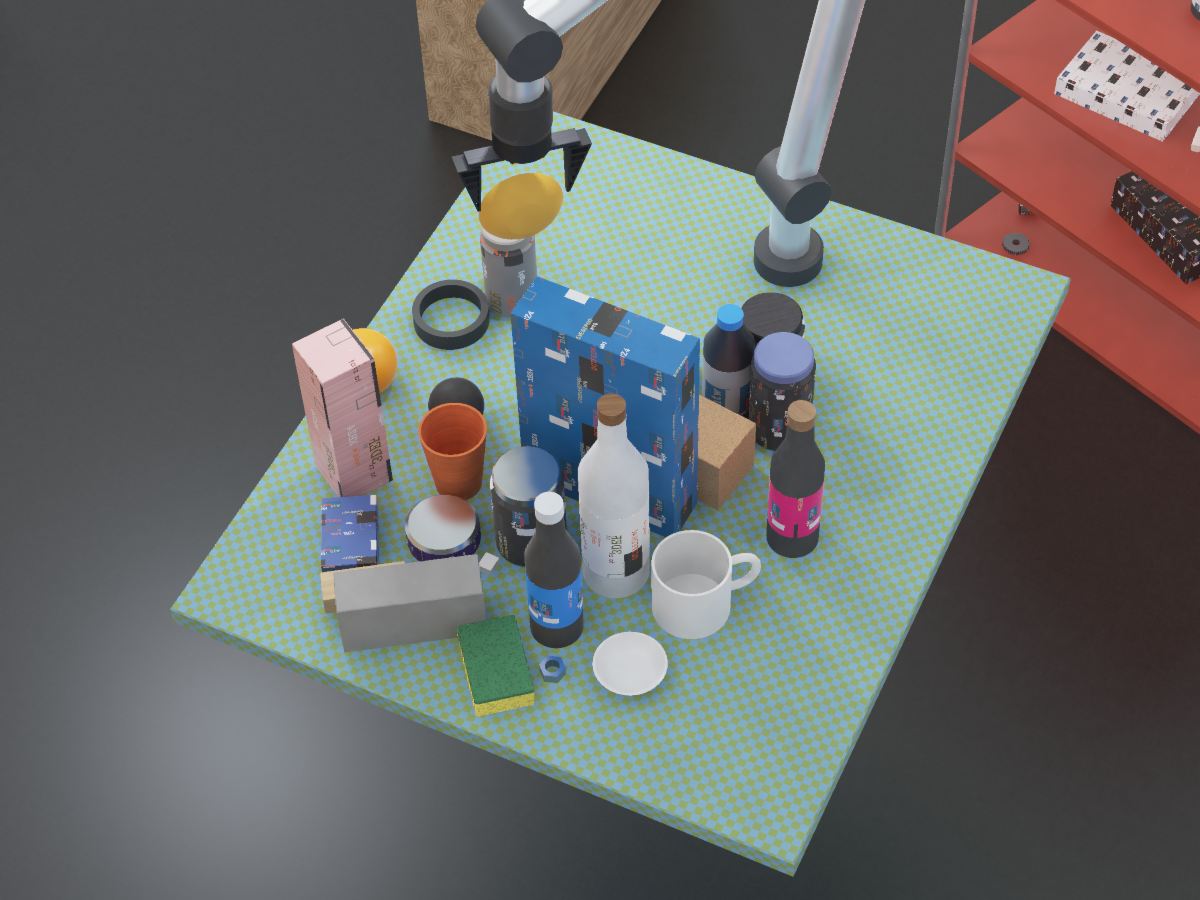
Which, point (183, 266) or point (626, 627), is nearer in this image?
point (626, 627)

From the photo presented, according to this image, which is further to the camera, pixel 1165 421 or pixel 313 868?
pixel 1165 421

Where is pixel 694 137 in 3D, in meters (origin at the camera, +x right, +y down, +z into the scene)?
(0.171, -0.566, 4.237)

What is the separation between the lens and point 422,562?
2.568 metres

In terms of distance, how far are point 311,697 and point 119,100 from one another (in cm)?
137.2

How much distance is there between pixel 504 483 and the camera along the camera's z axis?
2.570m

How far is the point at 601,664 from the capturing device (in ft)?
8.421

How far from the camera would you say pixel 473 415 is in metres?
2.679

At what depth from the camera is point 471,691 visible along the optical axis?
8.313ft

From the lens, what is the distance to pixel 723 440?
2.662 metres

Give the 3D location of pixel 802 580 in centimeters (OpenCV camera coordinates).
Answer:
(22.9, 14.7, 264.1)

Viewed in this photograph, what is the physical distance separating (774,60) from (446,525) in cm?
194.8

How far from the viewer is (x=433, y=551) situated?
103.79 inches

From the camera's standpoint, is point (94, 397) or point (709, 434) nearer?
point (709, 434)

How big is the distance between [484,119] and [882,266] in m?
1.440

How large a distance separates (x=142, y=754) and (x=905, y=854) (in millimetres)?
1132

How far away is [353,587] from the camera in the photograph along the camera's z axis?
100.40 inches
